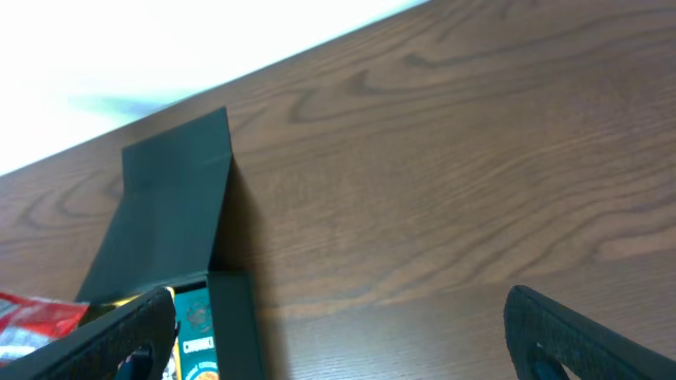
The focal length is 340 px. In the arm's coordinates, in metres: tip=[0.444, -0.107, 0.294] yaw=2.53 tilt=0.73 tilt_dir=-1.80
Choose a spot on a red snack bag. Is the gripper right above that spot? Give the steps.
Red snack bag: pixel (38, 320)
Going straight down, the gripper lands at: (422, 282)
Gap right in the image ≈ -0.342 m
Gap up in the image ≈ -0.037 m
Image right, in the arm's axes = (cos(yaw), sin(yaw)) = (cos(2.53), sin(2.53)) = (-0.819, 0.574)
Image up, in the arm's axes = (-sin(yaw), cos(yaw)) = (-0.574, -0.819)
Move = gap right × image right + gap up × image up = -0.342 × (-0.819, 0.574) + (-0.037) × (-0.574, -0.819) = (0.301, -0.166) m
Goal = tip + move = (0.444, -0.107) + (0.301, -0.166) = (0.745, -0.273) m
Length of the move = √(0.301² + (-0.166)²) = 0.344 m
Lined up (within 0.02 m)? 0.344 ≥ 0.02, so no
